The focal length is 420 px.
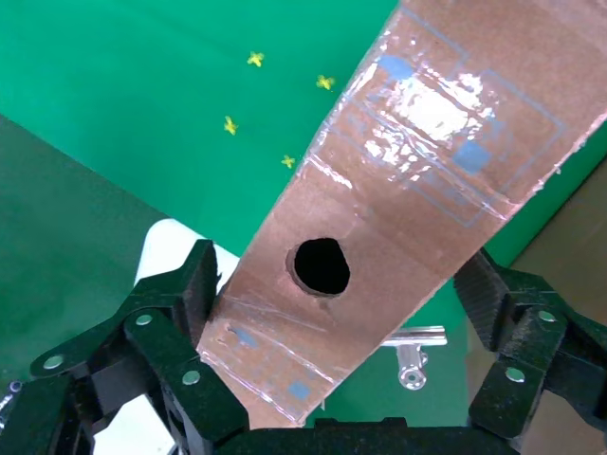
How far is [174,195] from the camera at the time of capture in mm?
452

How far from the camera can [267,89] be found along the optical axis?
363 mm

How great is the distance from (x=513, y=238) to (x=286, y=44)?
9.85 inches

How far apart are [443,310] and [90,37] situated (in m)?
0.423

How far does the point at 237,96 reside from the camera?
37.5 cm

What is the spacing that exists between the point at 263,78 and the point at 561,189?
10.24 inches

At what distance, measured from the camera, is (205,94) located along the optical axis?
1.262ft

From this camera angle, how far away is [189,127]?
1.332 ft

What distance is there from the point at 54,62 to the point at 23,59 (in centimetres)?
3.9

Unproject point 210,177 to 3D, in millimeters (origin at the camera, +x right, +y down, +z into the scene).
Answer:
(-96, -51, 427)

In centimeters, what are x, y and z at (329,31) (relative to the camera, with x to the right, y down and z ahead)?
(2.0, -15.4, 32.5)

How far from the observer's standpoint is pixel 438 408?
457mm

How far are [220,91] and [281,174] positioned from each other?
0.093m

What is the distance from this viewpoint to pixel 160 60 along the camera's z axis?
0.381 m

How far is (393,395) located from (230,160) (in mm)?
321

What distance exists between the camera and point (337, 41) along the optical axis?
326 mm

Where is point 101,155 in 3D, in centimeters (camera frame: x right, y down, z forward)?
(-22.1, -7.9, 45.7)

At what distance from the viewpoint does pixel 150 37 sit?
37.3cm
